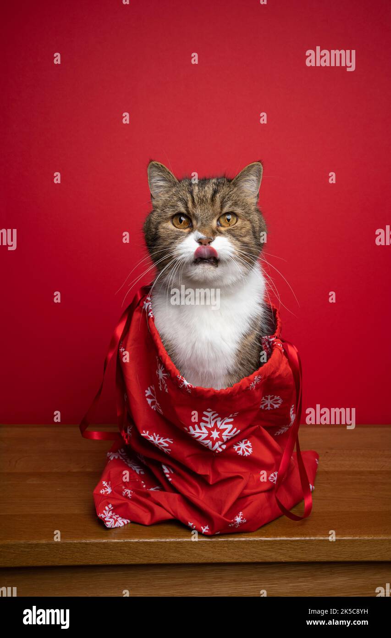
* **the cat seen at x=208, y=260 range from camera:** 0.667 metres
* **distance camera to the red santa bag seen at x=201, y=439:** 0.680 metres
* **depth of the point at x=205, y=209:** 0.687 metres
